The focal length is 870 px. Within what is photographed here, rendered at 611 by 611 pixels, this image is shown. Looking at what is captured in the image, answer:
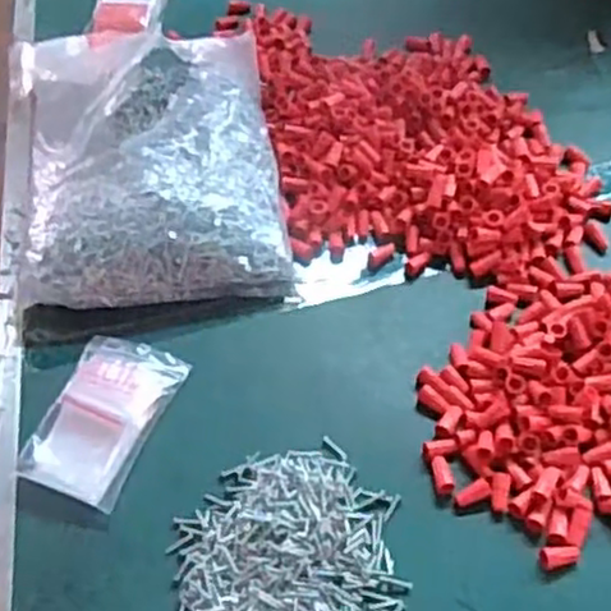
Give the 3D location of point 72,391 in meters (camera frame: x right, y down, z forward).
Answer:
(-0.158, 0.059, 0.587)

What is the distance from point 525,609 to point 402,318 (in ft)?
0.703

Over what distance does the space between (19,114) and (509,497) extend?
21.07 inches

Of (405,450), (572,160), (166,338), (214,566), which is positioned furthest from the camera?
(572,160)

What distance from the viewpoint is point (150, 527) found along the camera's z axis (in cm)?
53.9

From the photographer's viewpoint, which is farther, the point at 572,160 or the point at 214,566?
the point at 572,160

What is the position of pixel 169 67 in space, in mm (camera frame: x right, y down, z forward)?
(-122, -214, 780)

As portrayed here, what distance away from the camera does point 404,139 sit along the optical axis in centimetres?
70.7

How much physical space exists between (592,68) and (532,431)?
1.295 ft

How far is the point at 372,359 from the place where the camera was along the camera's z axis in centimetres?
60.9

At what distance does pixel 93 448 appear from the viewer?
1.859ft

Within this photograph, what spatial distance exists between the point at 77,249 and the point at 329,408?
0.703 ft

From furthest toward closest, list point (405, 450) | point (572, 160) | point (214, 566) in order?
1. point (572, 160)
2. point (405, 450)
3. point (214, 566)

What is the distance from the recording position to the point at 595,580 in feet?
1.696

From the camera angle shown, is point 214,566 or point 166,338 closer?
point 214,566

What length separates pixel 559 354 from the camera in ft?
1.940

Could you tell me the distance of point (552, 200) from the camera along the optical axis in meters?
0.676

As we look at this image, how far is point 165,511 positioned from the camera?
0.544 m

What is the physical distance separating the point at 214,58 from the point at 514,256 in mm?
285

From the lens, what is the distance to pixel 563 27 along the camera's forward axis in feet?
2.687

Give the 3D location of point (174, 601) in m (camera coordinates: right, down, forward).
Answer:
(-0.077, 0.174, 0.510)

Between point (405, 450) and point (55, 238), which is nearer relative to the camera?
point (405, 450)
